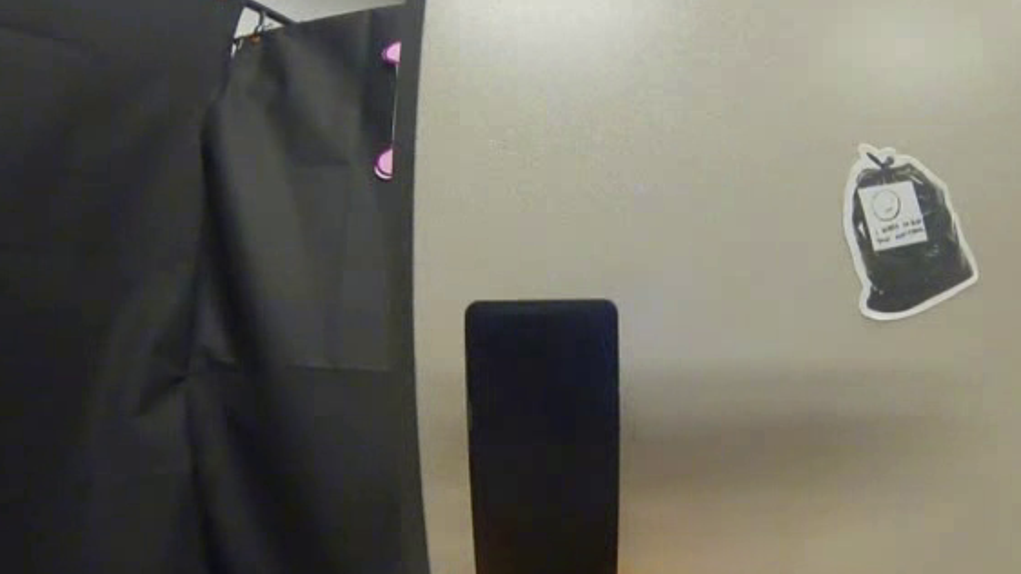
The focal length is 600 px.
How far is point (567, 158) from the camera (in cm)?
16.2
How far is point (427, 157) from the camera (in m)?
0.164
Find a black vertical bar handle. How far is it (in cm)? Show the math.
Pixel: (542, 344)
Opposite edges: (475, 536), (617, 532)
Span in pixels = sqrt((617 - 475)**2 + (536 - 532)**2) = 142 px
Real span ~ 3.1 cm
Distance = focal length * real span / span in pixels = 600 * 3.1 / 142 = 13.1 cm
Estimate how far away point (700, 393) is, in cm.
16.0
